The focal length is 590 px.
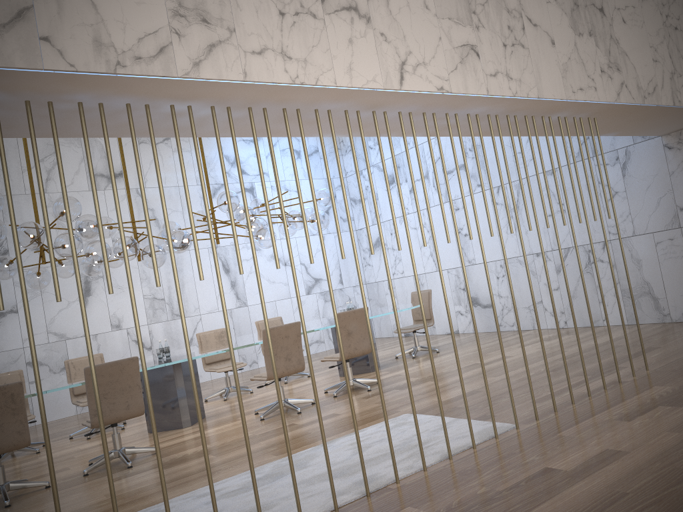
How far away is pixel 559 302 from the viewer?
9.44m

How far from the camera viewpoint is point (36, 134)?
348cm

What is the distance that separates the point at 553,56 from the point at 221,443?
4655 mm

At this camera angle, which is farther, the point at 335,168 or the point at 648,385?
the point at 335,168

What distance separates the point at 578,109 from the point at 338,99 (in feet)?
8.87

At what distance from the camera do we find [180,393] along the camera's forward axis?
6.94 meters

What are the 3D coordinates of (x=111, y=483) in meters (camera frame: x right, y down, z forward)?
(-1.09, 1.08, 2.82)

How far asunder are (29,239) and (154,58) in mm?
3773

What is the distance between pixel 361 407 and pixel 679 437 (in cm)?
326

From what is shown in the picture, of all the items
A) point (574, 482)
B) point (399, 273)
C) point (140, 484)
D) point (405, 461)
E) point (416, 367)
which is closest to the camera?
point (574, 482)

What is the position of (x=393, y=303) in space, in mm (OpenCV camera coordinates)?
(350, 314, 3951)

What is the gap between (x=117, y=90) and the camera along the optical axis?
3.05m

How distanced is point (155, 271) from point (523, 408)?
11.2 ft

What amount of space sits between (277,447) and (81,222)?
3389mm

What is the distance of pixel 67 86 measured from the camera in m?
2.89

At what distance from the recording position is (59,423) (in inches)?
363

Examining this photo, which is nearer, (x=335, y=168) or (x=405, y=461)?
(x=405, y=461)

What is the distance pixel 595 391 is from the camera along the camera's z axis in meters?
5.16

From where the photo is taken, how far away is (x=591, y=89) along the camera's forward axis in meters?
5.21

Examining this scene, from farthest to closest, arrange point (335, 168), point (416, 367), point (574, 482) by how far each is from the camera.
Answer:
point (335, 168) > point (416, 367) > point (574, 482)

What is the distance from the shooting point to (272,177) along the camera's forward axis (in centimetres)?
1255

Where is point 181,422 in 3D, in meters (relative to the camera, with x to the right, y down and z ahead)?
(-1.87, 1.94, 6.91)

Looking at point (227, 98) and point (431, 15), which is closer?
point (227, 98)
